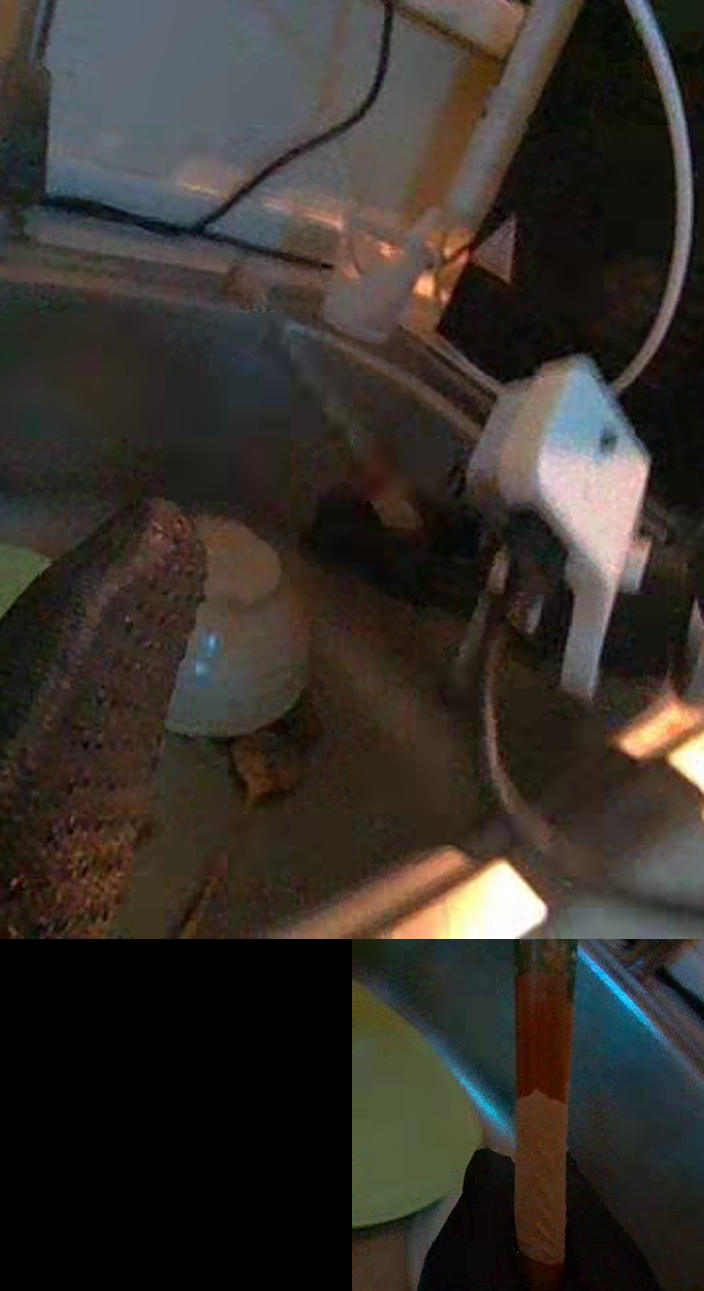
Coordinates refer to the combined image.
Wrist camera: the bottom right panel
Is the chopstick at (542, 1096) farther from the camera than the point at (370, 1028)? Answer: no
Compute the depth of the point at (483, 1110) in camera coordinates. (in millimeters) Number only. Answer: 348
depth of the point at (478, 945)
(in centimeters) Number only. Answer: 30.1
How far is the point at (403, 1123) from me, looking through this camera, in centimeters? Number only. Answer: 28.3
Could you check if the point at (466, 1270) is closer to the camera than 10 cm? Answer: yes
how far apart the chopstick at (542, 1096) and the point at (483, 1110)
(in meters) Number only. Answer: 0.290
